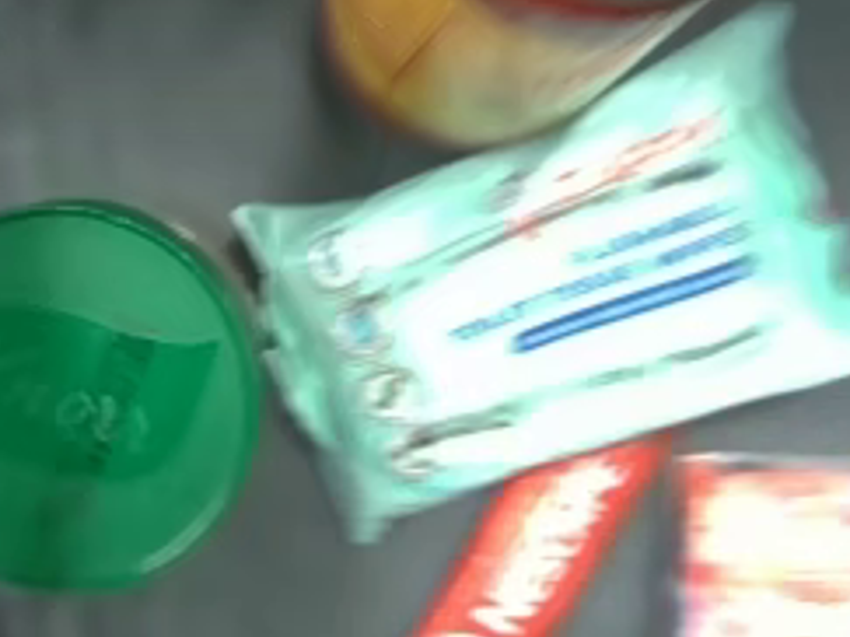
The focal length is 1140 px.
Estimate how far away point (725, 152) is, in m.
0.224
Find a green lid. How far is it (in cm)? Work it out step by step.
Location: (64, 397)
Opposite edges: (62, 204), (62, 586)
Size in the image = 586 - 204 = 382 px
Actual size ≈ 6.3 cm
Depth = focal length · actual size / size in the image = 1140 · 6.3 / 382 = 18.8 cm
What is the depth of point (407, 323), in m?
0.238
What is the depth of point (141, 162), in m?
0.266
